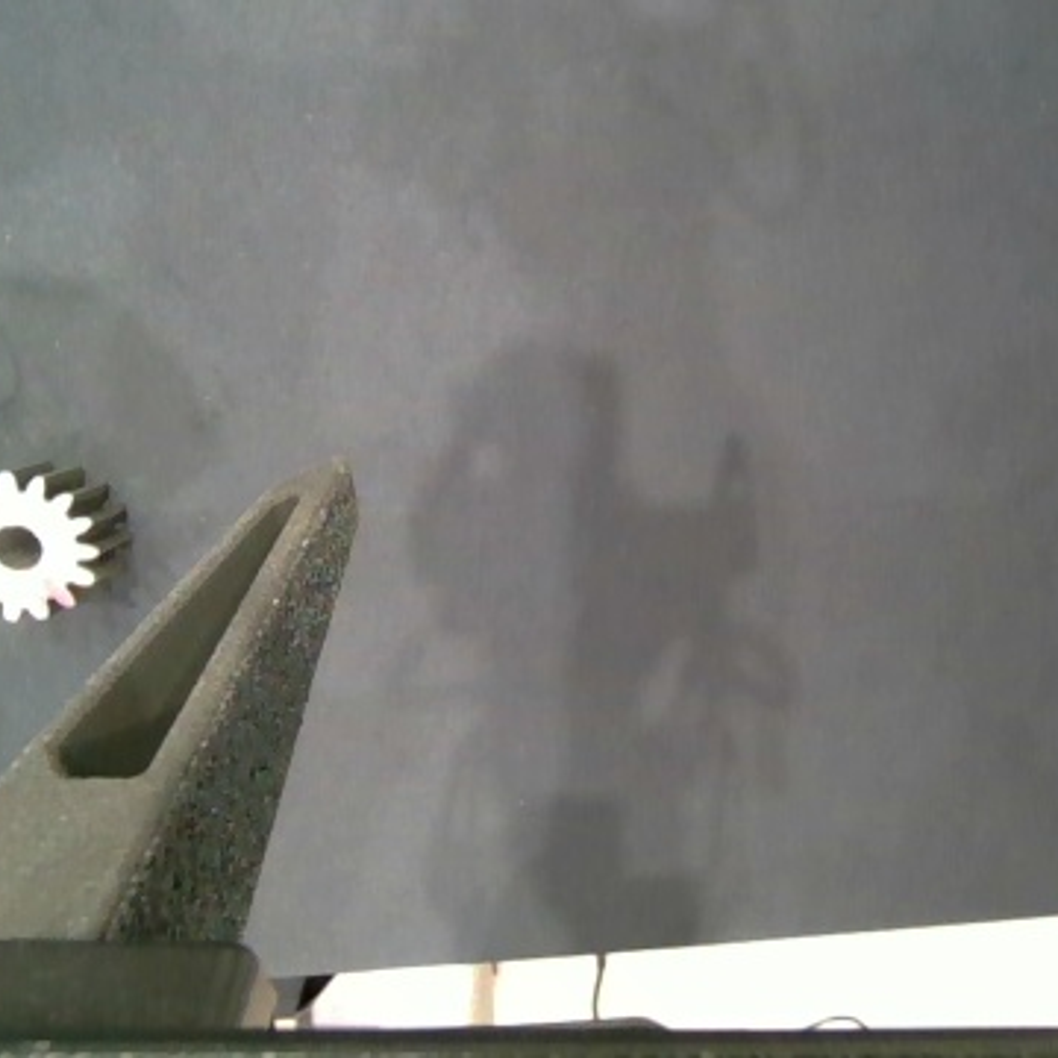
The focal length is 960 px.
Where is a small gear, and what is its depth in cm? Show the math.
Location: (36, 533)
Opposite edges: (23, 467), (42, 619)
Size in pixels = √((42 - 23)² + (619 - 467)²) = 153 px
True size ≈ 5.1 cm
Depth = focal length × true size / size in pixels = 960 × 5.1 / 153 = 32.0 cm
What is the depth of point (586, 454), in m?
0.36
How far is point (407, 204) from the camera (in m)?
0.33
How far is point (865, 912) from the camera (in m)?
0.41
